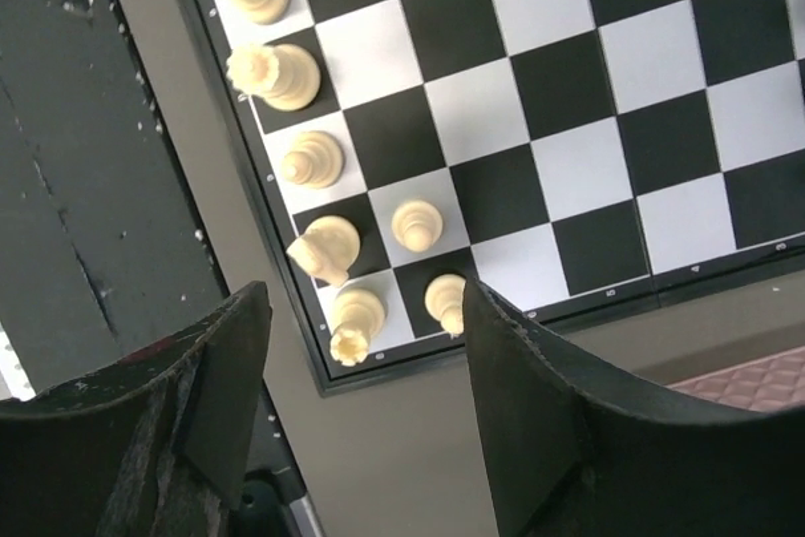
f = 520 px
Q: Which way should the gripper drift, left or right, to steer clear of the board at (570, 73)?
A: Left
Q: Is the horizontal gap from the pink textured tray at (768, 384) to the left edge bigger than half the image width?
A: Yes
Q: Suppose the image is mirrored so that its top and bottom trade places. Is the pink textured tray at (768, 384) then on the right or left side?
A: Right
